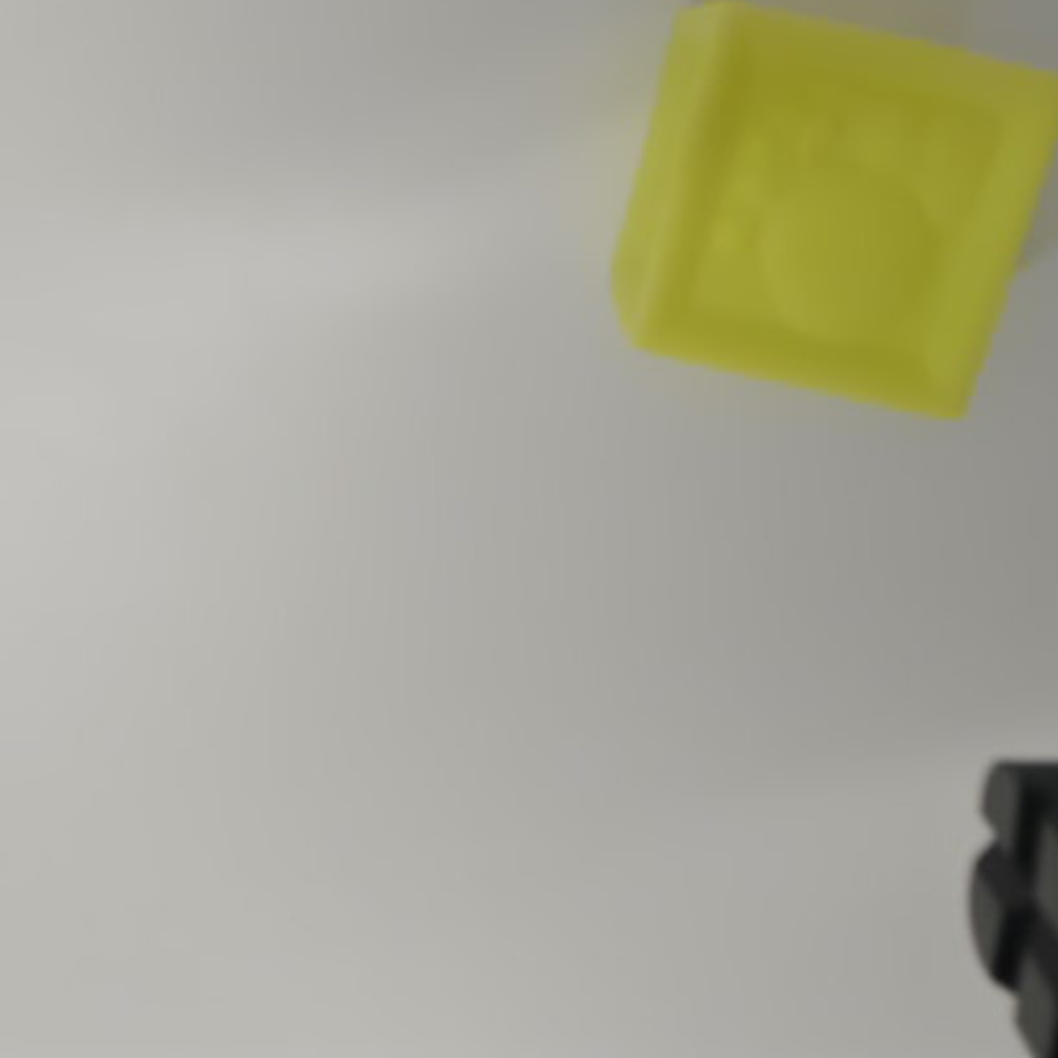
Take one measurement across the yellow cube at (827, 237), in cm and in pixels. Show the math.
Real size ≈ 5.3 cm
Edge pixels: (791, 383), (878, 34)
Apparent size = √((878 − 791)² + (383 − 34)²) = 360 px
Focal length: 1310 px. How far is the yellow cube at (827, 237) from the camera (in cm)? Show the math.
Distance from the camera = focal length × real size ÷ apparent size = 1310 × 5.3 ÷ 360 = 19.3 cm
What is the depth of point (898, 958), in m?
0.295
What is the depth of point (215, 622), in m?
0.276
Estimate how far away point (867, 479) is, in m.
0.266
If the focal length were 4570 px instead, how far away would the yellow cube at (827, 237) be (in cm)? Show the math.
Distance from the camera = focal length × real size ÷ apparent size = 4570 × 5.3 ÷ 360 = 67.3 cm
